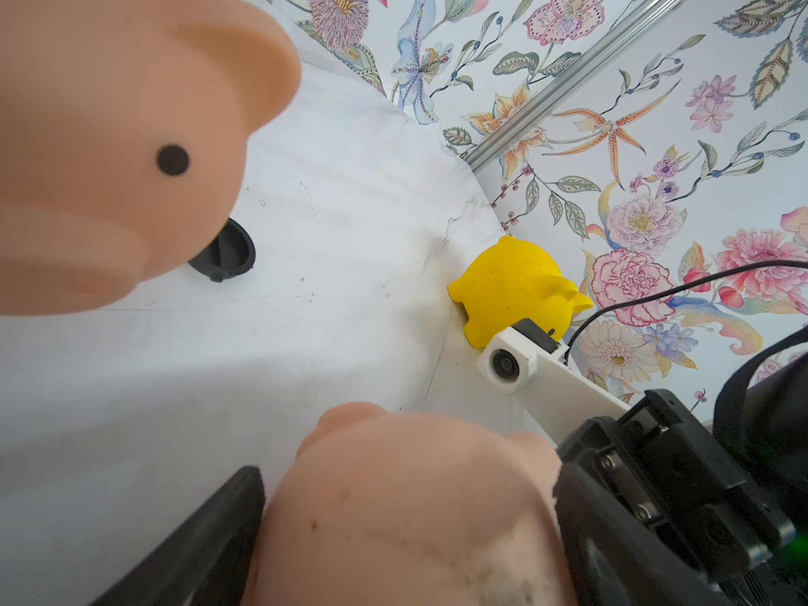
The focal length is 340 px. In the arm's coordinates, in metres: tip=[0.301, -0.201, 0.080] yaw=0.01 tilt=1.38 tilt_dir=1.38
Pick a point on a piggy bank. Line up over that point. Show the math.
Piggy bank: at (410, 514)
Going straight down, the gripper lands at: (411, 487)
Offset right in the image ≈ -0.015 m
Offset up in the image ≈ -0.012 m
Image right, in the arm's axes = (cos(yaw), sin(yaw)) = (cos(0.01), sin(0.01)) = (1.000, 0.010)
Image up, in the arm's axes = (-sin(yaw), cos(yaw)) = (-0.010, 1.000)
Move = offset right × image right + offset up × image up = -0.015 × (1.000, 0.010) + (-0.012) × (-0.010, 1.000) = (-0.015, -0.012) m
New position = tip + move = (0.301, -0.201) + (-0.015, -0.012) = (0.286, -0.213) m
Length of the move = √((-0.015)² + (-0.012)²) = 0.019 m
Lined up already (within 0.02 m)? 0.019 < 0.02, so yes
